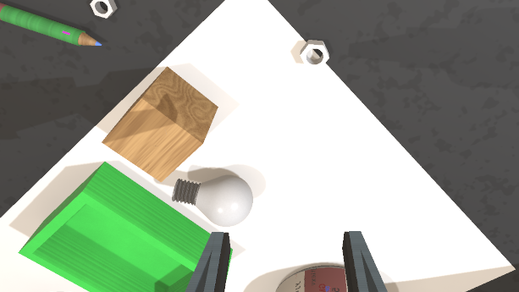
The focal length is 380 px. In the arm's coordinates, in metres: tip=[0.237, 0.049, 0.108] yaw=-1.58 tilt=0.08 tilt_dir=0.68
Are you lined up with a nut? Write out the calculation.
Nut: pixel (314, 62)
Spot straight below the gripper: (297, 64)
Offset right in the picture: about 0.009 m
Offset up in the picture: about 0.003 m
Picture right, in the arm's axes = (cos(yaw), sin(yaw)) = (cos(-1.58), sin(-1.58)) = (-0.009, -1.000)
Picture up, in the arm's axes = (-sin(yaw), cos(yaw)) = (1.000, -0.009)
Move = offset right * picture right + offset up * picture up = 0.009 * (-0.009, -1.000) + 0.003 * (1.000, -0.009) = (0.003, -0.009) m
New position = tip + move = (0.237, 0.049) + (0.003, -0.009) = (0.240, 0.040) m
Distance to move = sqrt(0.003^2 + (-0.009)^2) = 0.009 m
Lined up (within 0.02 m)? 0.009 < 0.02, so yes
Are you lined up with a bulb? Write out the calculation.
Bulb: pixel (218, 198)
Spot straight below the gripper: (297, 64)
Offset right in the picture: about -0.043 m
Offset up in the picture: about -0.073 m
Picture right, in the arm's axes = (cos(yaw), sin(yaw)) = (cos(-1.58), sin(-1.58)) = (-0.009, -1.000)
Picture up, in the arm's axes = (-sin(yaw), cos(yaw)) = (1.000, -0.009)
Move = offset right * picture right + offset up * picture up = -0.043 * (-0.009, -1.000) + (-0.073) * (1.000, -0.009) = (-0.073, 0.044) m
New position = tip + move = (0.237, 0.049) + (-0.073, 0.044) = (0.164, 0.093) m
Distance to move = sqrt((-0.073)^2 + 0.044^2) = 0.085 m
Lined up (within 0.02 m)? 0.085 >= 0.02, so no
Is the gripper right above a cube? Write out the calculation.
Cube: pixel (162, 125)
Spot straight below the gripper: (297, 64)
Offset right in the picture: about -0.063 m
Offset up in the picture: about -0.018 m
Picture right, in the arm's axes = (cos(yaw), sin(yaw)) = (cos(-1.58), sin(-1.58)) = (-0.009, -1.000)
Picture up, in the arm's axes = (-sin(yaw), cos(yaw)) = (1.000, -0.009)
Move = offset right * picture right + offset up * picture up = -0.063 * (-0.009, -1.000) + (-0.018) * (1.000, -0.009) = (-0.017, 0.063) m
New position = tip + move = (0.237, 0.049) + (-0.017, 0.063) = (0.220, 0.112) m
Distance to move = sqrt((-0.017)^2 + 0.063^2) = 0.065 m
Lined up (within 0.02 m)? 0.065 >= 0.02, so no
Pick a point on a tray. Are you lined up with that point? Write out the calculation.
Tray: pixel (117, 250)
Spot straight below the gripper: (297, 64)
Offset right in the picture: about -0.128 m
Offset up in the picture: about -0.148 m
Picture right, in the arm's axes = (cos(yaw), sin(yaw)) = (cos(-1.58), sin(-1.58)) = (-0.009, -1.000)
Picture up, in the arm's axes = (-sin(yaw), cos(yaw)) = (1.000, -0.009)
Move = offset right * picture right + offset up * picture up = -0.128 * (-0.009, -1.000) + (-0.148) * (1.000, -0.009) = (-0.147, 0.129) m
New position = tip + move = (0.237, 0.049) + (-0.147, 0.129) = (0.090, 0.178) m
Distance to move = sqrt((-0.147)^2 + 0.129^2) = 0.196 m
Lined up (within 0.02 m)? 0.196 >= 0.02, so no
